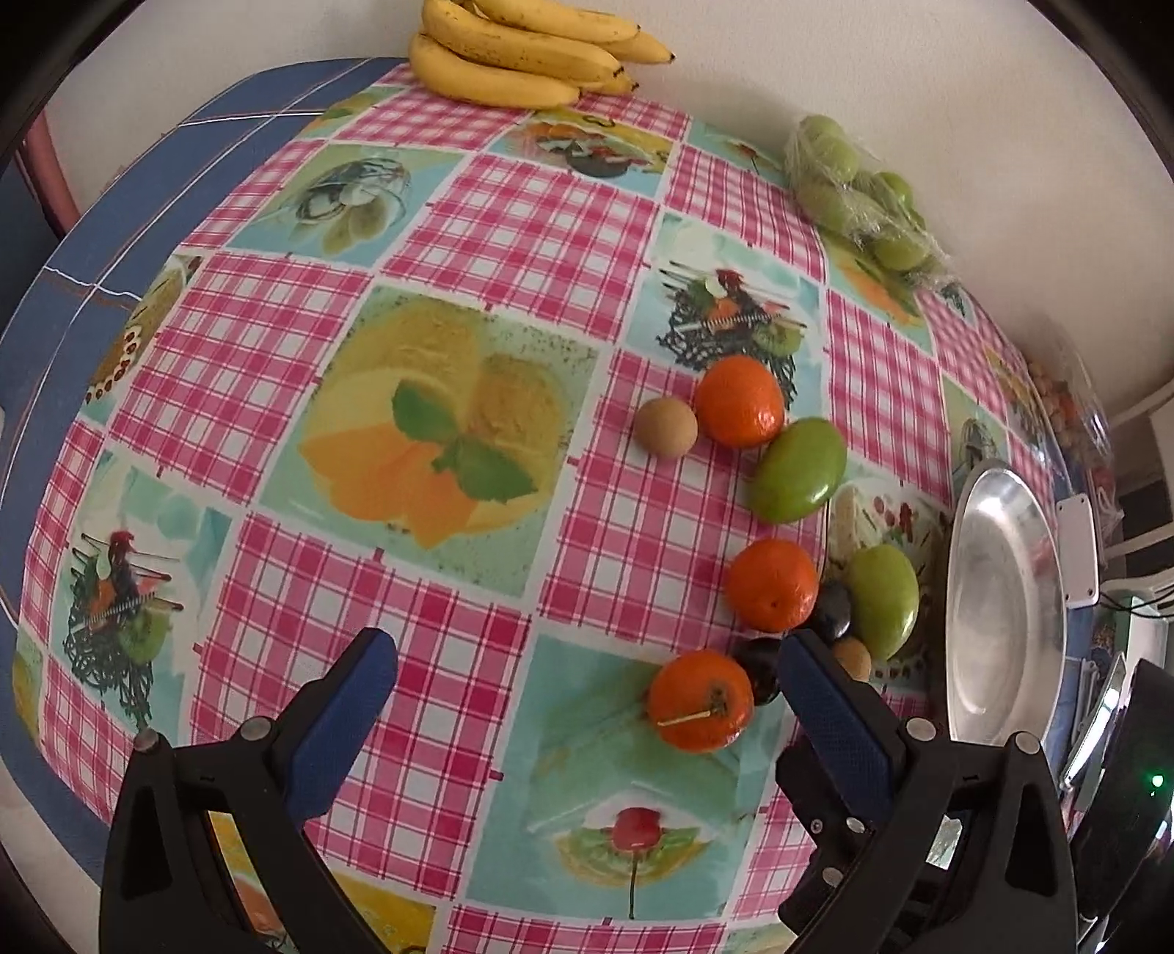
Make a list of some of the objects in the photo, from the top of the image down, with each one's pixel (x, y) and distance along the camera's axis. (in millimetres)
- green oval fruit: [893, 181]; 239 mm
- clear plastic bag: [839, 185]; 223 mm
- green oval fruit: [847, 212]; 242 mm
- green oval fruit: [899, 250]; 260 mm
- brown round fruit: [666, 427]; 169 mm
- green oval fruit: [805, 464]; 167 mm
- green oval fruit: [881, 582]; 162 mm
- dark purple fruit: [830, 616]; 165 mm
- brown round fruit: [850, 653]; 161 mm
- dark purple fruit: [757, 657]; 152 mm

